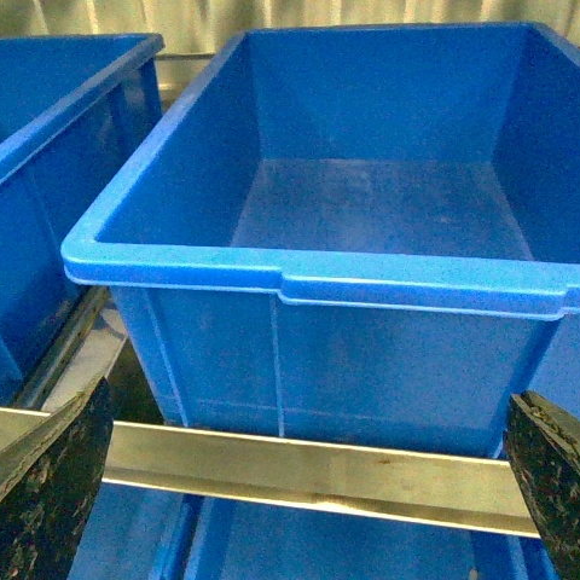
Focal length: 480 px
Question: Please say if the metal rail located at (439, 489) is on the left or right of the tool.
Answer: right

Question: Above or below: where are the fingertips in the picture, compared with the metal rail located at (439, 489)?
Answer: above

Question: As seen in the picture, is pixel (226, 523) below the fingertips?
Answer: yes

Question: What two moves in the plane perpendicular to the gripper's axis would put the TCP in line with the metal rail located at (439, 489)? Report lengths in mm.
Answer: right by 100; down by 188

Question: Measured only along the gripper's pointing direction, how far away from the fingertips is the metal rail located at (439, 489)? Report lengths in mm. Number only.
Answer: 125

